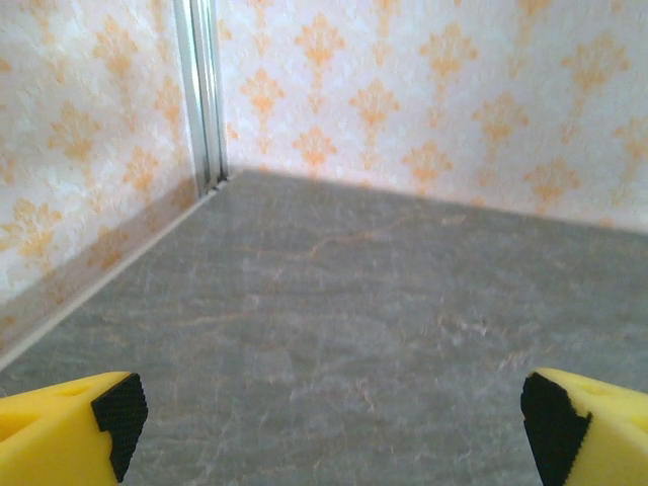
The point at (412, 231) or the point at (288, 293): which one is farther away from the camera?
Answer: The point at (412, 231)
Can you tell how far the point at (541, 436) is from the camera? (in millimetres)
Answer: Approximately 84 millimeters
does the camera sit more than 1000 millimeters from the point at (216, 59)
Answer: No
